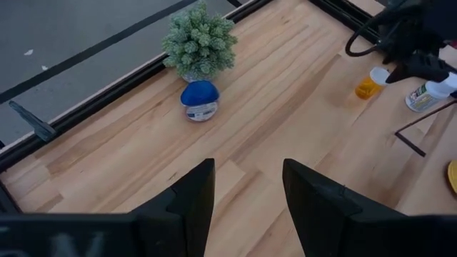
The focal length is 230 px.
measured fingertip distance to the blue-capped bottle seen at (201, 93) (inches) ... 12.2
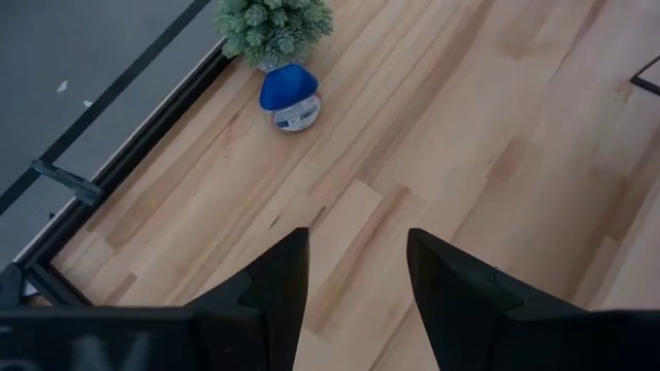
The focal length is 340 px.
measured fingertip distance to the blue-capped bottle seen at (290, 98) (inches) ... 11.5
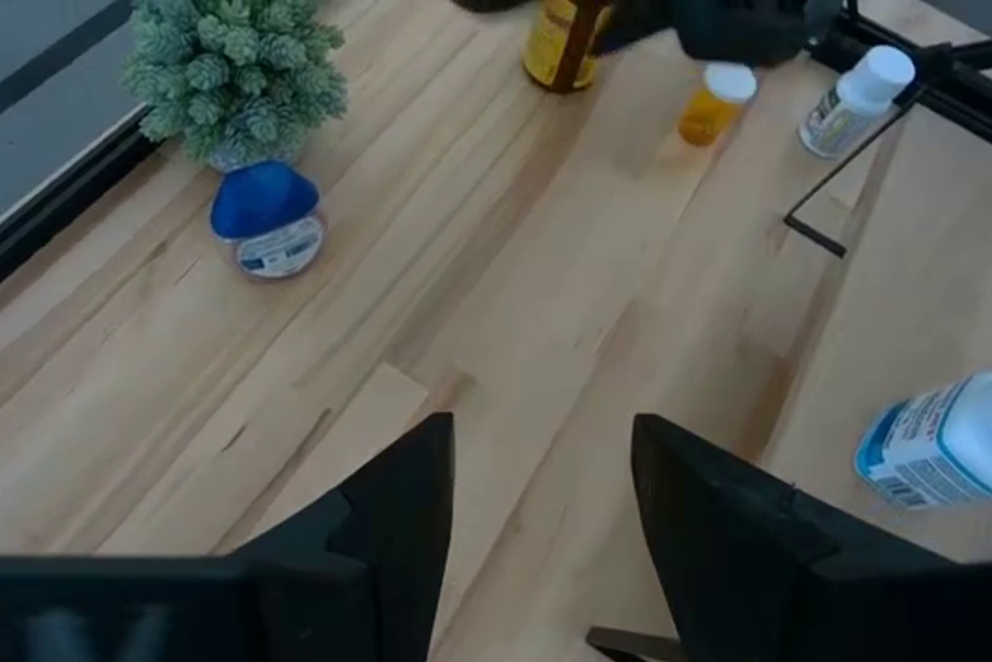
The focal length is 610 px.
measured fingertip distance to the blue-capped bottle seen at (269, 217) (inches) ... 13.0
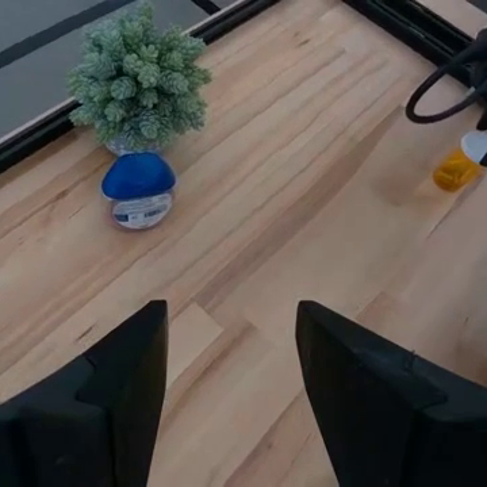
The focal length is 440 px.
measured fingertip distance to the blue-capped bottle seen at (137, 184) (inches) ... 12.3
